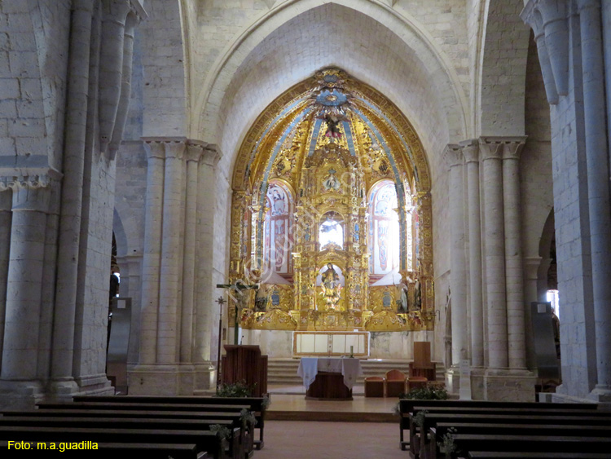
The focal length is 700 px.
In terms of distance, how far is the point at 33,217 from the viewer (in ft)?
28.1

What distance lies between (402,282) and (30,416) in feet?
59.8

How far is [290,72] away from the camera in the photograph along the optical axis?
68.9 ft

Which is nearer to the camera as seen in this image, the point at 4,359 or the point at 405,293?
the point at 4,359

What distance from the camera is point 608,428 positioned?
584 centimetres

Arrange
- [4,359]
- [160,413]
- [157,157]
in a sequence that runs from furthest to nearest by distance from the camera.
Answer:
[157,157], [4,359], [160,413]

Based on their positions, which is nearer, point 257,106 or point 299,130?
point 257,106

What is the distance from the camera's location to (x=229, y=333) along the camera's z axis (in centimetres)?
2173

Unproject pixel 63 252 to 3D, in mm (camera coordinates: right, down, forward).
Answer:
(-3022, 284, 8711)

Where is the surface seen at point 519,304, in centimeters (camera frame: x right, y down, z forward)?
(444, 156, 1451)

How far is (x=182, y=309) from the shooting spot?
15.5m

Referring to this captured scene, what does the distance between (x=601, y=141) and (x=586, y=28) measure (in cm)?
151

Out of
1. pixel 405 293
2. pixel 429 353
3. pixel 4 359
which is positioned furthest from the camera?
pixel 405 293

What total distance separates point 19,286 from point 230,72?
964cm

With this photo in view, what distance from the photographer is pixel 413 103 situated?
20109mm

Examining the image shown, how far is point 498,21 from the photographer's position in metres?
14.6

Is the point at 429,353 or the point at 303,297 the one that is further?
the point at 303,297

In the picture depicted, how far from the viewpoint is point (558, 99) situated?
9.47m

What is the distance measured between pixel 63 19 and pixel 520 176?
10200 millimetres

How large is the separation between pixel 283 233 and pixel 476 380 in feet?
42.3

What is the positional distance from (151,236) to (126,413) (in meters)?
8.95

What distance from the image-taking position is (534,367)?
47.4 feet

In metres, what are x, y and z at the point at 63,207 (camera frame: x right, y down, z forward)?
(-3.05, -0.28, 8.81)
